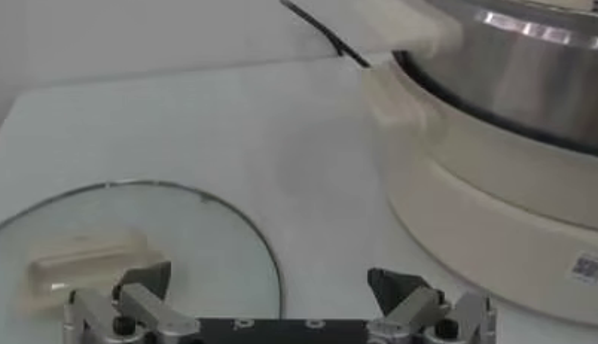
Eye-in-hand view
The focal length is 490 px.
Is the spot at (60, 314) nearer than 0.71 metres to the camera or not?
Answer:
yes
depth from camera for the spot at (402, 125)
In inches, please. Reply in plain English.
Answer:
The estimated depth of the spot at (402, 125) from the camera is 14.2 inches.
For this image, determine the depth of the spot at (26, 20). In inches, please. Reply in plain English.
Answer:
The spot at (26, 20) has a depth from the camera of 23.1 inches.
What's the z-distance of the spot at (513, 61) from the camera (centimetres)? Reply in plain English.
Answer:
The estimated depth of the spot at (513, 61) from the camera is 29.7 centimetres.
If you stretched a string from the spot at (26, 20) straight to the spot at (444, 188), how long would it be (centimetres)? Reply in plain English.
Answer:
The segment joining the spot at (26, 20) and the spot at (444, 188) has a length of 54.3 centimetres.
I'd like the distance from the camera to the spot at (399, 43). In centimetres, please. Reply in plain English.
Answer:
In camera coordinates, the spot at (399, 43) has a depth of 31.7 centimetres.
